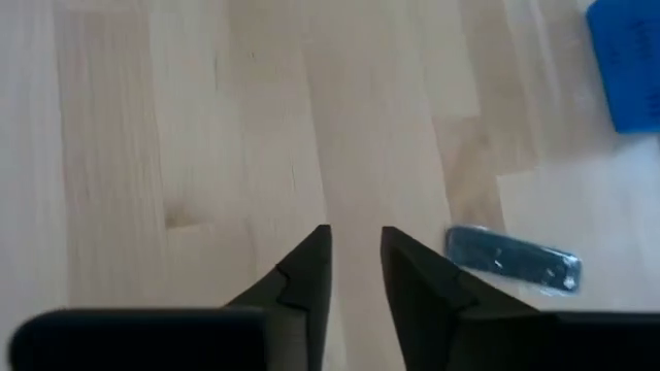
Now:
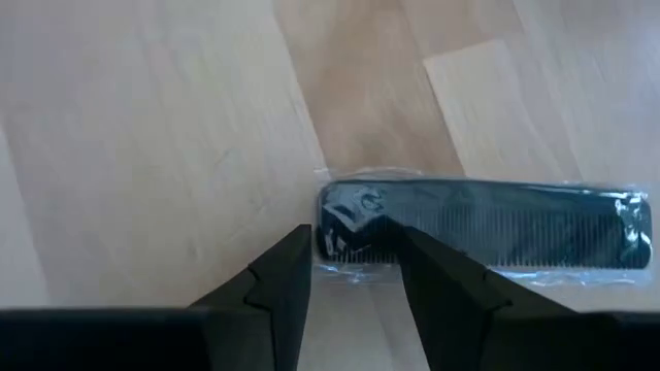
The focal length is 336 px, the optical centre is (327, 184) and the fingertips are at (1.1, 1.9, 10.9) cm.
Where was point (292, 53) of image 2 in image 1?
[442, 162]
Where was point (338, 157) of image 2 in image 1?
[456, 216]
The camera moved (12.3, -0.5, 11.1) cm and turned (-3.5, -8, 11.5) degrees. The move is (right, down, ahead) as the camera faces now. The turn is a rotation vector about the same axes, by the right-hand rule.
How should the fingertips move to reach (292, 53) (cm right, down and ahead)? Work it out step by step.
Match in image 1: (442, 162)
Lens distortion: small
Without the rotation = (442, 162) rotated by (3.5, 8, -11.5) degrees = (489, 110)
Parallax in x = 489 - 292 = 197 px
Pixels from centre = 489 - 327 = 162 px
Depth = (focal length * move right - pixels from centre * move ahead) / parallax = (336 * 12.3 - 162 * 11.1) / 197 = (4132.8 - 1798.2) / 197 = 2334.6 / 197 = 11.9 cm
Right of the camera = (x - centre x) * depth / focal length = (292 - 327) * 11.9 / 336 = -1.2 cm
Down from the camera = (y - centre y) * depth / focal length = (53 - 184) * 11.9 / 336 = -4.6 cm
From the fingertips = (right, down, depth) - fingertips = (-1.2, -4.6, 11.9) - (1.1, 1.9, 10.9) = (-2.3, -6.5, 1.0) cm
Would the fingertips close on that exact spot? no
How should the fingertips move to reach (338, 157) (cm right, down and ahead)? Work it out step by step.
Match in image 1: (456, 216)
Lens distortion: small
Without the rotation = (456, 216) rotated by (3.5, 8, -11.5) degrees = (515, 164)
Parallax in x = 515 - 338 = 177 px
Pixels from centre = 515 - 327 = 188 px
Depth = (focal length * move right - pixels from centre * move ahead) / parallax = (336 * 12.3 - 188 * 11.1) / 177 = (4132.8 - 2086.8) / 177 = 2046 / 177 = 11.6 cm
Right of the camera = (x - centre x) * depth / focal length = (338 - 327) * 11.6 / 336 = 0.4 cm
Down from the camera = (y - centre y) * depth / focal length = (157 - 184) * 11.6 / 336 = -0.9 cm
From the fingertips = (right, down, depth) - fingertips = (0.4, -0.9, 11.6) - (1.1, 1.9, 10.9) = (-0.7, -2.8, 0.7) cm
Would the fingertips close on that exact spot? no
